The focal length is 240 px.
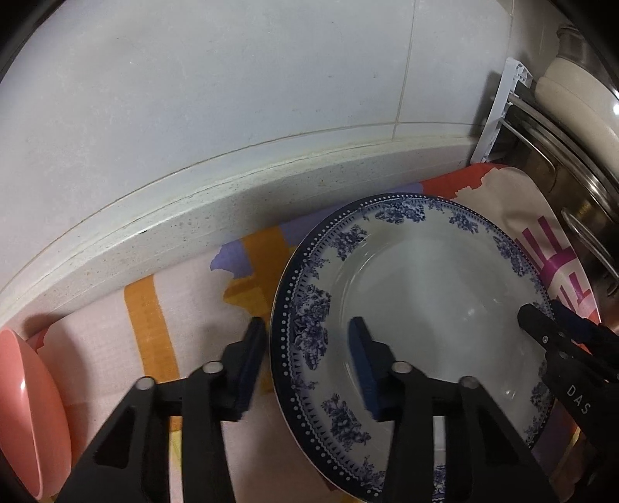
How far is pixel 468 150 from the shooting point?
0.682 feet

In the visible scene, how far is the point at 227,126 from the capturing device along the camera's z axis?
11.1 centimetres

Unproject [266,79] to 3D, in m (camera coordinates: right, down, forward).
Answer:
(-0.022, -0.099, 0.099)

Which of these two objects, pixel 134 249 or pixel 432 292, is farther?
pixel 432 292

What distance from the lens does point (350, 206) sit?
15.4 centimetres

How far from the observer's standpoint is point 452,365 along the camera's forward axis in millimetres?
114

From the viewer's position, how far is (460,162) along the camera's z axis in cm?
21.3

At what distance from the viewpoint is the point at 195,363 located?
0.361 feet

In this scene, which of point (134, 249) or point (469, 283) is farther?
point (469, 283)

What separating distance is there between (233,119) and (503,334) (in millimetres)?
223

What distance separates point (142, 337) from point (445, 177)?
0.950ft

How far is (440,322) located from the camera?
0.130 meters

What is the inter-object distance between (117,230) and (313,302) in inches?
4.98

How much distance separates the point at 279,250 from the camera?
145 millimetres

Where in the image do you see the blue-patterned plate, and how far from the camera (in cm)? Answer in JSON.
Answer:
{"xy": [425, 309], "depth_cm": 13.4}

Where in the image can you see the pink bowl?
(27, 418)

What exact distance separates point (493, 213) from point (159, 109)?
0.946 feet

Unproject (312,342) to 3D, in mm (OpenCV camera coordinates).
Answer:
(3, 39, 113)

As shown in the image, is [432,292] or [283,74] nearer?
[283,74]
